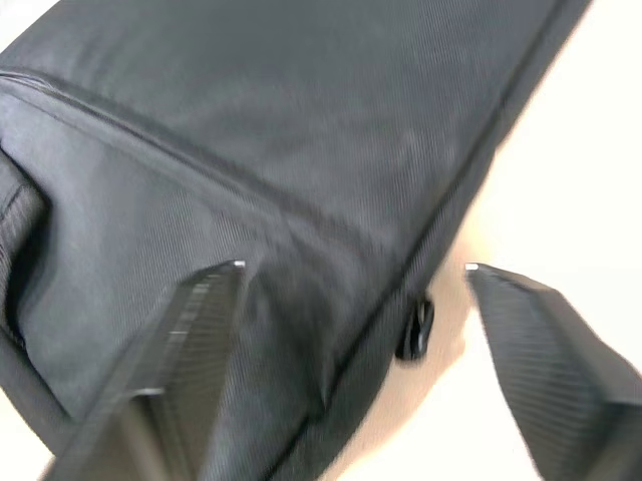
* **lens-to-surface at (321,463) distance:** 0.098m.
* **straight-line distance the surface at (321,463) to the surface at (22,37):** 0.237m.
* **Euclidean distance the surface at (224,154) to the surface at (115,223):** 0.049m.
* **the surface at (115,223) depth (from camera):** 0.141m.
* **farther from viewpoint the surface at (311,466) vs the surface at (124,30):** The surface at (124,30).
